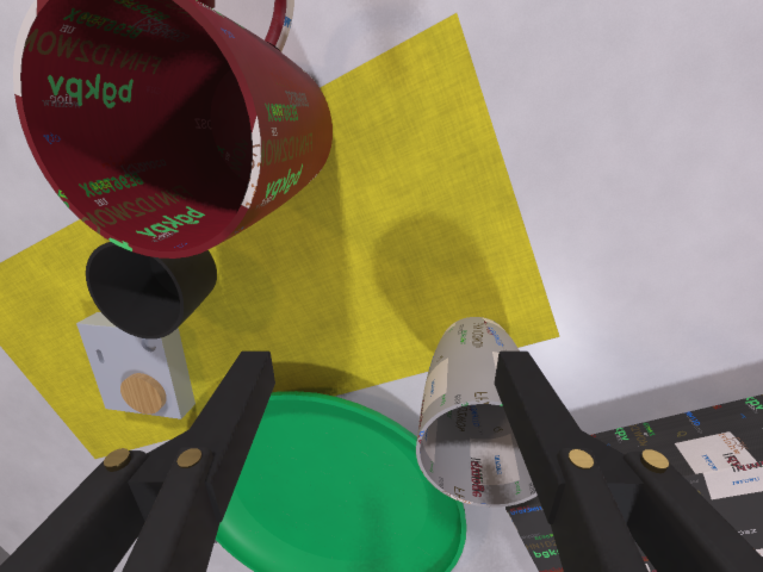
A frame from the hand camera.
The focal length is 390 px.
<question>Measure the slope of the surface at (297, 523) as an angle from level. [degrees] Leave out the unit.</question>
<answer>0</answer>
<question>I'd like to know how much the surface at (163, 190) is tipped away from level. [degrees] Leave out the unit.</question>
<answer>86</answer>
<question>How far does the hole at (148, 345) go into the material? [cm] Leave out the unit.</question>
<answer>0.4</answer>
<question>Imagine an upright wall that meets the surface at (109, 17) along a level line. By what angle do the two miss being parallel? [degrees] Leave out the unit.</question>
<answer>2</answer>
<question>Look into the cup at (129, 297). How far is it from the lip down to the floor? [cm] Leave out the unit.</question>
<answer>4.8</answer>
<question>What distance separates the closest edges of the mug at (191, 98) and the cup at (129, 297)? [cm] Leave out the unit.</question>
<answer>5.1</answer>
